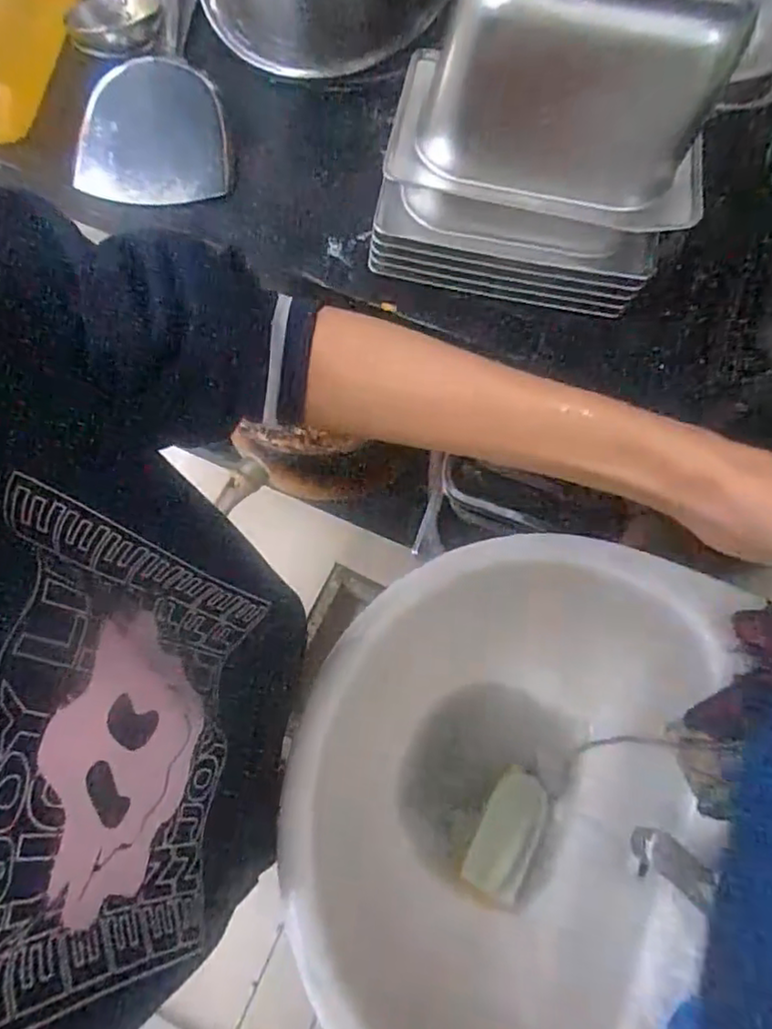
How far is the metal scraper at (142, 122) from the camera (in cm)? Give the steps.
Opposite edges: (73, 163), (230, 162)
Physical span ≈ 11.9 cm
Span in the image = √((230 - 73)² + (163 - 162)²) = 157 px
Focal length ≈ 630 px
Depth = focal length × physical span / span in the image = 630 × 11.9 / 157 = 47.8 cm
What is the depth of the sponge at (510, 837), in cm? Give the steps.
Opposite edges: (533, 774), (483, 900)
Physical span ≈ 13.8 cm
Span in the image = √((533 - 483)² + (900 - 774)²) = 136 px
Depth = focal length × physical span / span in the image = 630 × 13.8 / 136 = 63.9 cm
